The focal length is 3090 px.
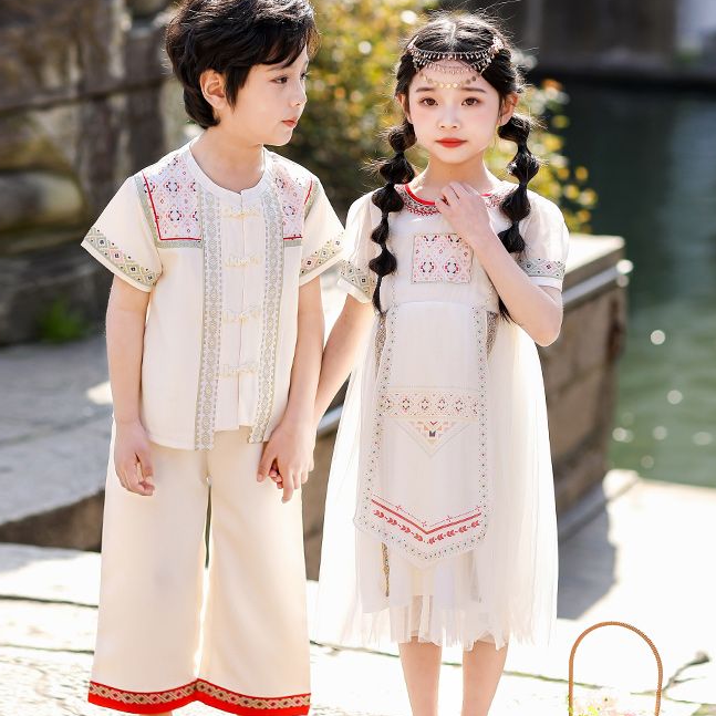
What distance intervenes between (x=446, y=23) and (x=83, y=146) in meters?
6.83

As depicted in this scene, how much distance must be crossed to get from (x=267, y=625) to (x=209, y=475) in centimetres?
28

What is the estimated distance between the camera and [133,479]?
4.97 meters

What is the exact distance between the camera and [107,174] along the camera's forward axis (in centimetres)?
1217

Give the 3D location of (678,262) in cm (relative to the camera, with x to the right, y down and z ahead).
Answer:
(227, -67, 2187)

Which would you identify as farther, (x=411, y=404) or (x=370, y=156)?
(x=370, y=156)

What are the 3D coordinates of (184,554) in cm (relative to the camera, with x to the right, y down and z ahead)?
(-29, 33, 512)

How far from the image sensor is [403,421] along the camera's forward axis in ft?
16.8

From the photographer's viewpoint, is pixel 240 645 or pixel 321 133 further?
pixel 321 133

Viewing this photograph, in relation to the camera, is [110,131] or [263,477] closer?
[263,477]

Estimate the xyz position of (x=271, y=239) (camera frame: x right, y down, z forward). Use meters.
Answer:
(-0.14, -0.19, 5.05)

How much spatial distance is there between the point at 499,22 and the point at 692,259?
16.6m

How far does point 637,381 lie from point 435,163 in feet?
39.5

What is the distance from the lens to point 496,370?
204 inches

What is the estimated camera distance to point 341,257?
5.31 meters

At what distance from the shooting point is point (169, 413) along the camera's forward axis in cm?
500

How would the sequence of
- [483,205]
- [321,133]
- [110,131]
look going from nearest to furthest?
[483,205], [110,131], [321,133]

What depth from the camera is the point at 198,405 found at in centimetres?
500

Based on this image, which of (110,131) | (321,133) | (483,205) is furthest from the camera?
(321,133)

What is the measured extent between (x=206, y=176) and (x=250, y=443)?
456 mm

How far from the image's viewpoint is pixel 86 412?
980cm

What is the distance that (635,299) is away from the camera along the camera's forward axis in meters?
20.4
